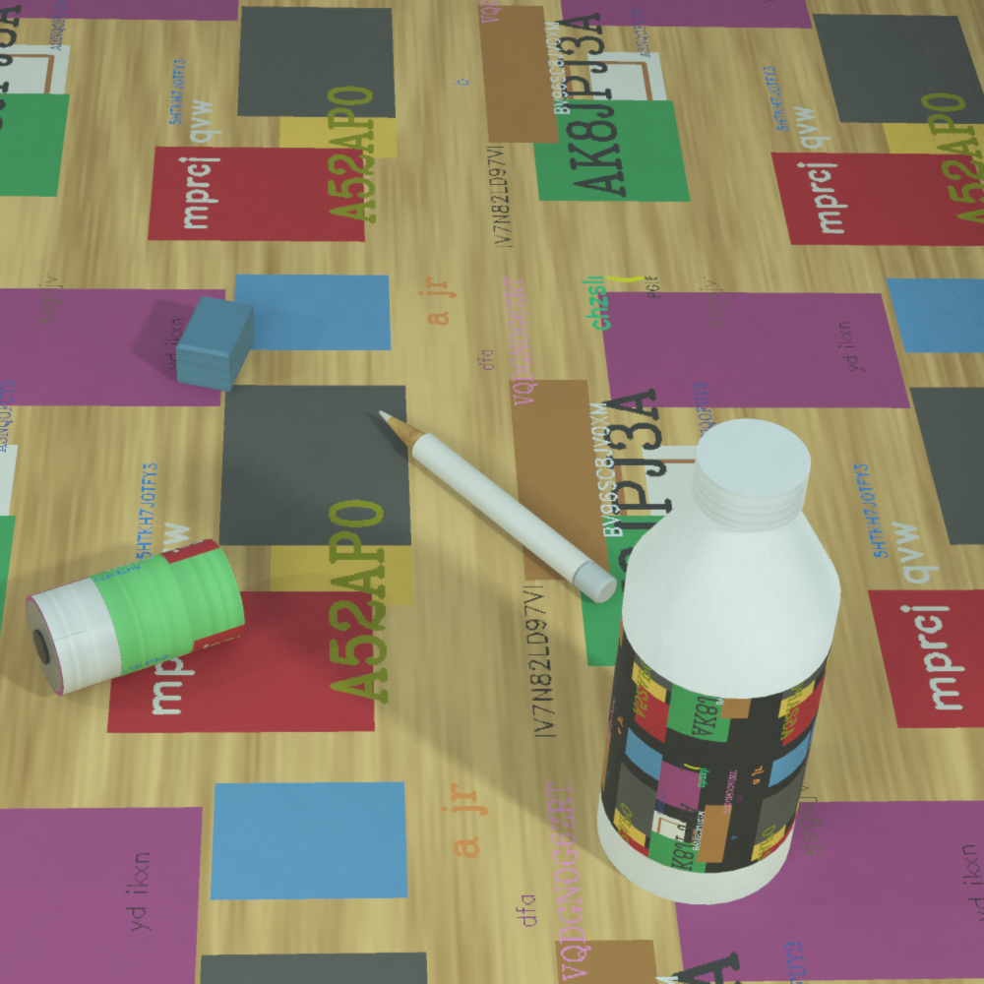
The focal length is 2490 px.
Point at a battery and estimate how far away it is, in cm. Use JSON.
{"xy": [135, 616], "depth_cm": 76.9}
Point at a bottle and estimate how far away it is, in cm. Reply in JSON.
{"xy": [718, 674], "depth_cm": 66.6}
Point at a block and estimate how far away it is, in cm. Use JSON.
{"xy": [215, 343], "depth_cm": 88.1}
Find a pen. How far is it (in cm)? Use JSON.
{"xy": [506, 512], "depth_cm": 83.9}
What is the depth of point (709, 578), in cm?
65.8
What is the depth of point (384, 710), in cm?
78.4
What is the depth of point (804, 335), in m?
0.929
